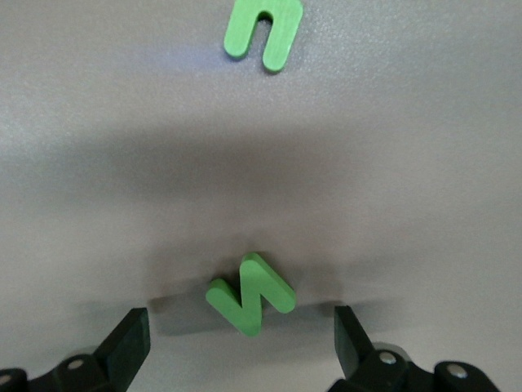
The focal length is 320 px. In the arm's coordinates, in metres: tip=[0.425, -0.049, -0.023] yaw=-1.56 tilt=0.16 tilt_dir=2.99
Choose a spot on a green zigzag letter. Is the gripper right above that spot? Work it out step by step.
Green zigzag letter: at (259, 279)
Going straight down, the gripper lands at: (242, 312)
Error right in the image ≈ 0.010 m
Error up in the image ≈ 0.031 m
Image right, in the arm's axes = (cos(yaw), sin(yaw)) = (cos(-1.56), sin(-1.56)) = (0.011, -1.000)
Image up, in the arm's axes = (-sin(yaw), cos(yaw)) = (1.000, 0.011)
Move = error right * image right + error up * image up = 0.010 * (0.011, -1.000) + 0.031 * (1.000, 0.011) = (0.031, -0.010) m
Target = tip + move = (0.425, -0.049) + (0.031, -0.010) = (0.456, -0.059) m
Distance to move = sqrt(0.031^2 + (-0.010)^2) = 0.033 m
Lined up (within 0.02 m)? 0.033 >= 0.02, so no
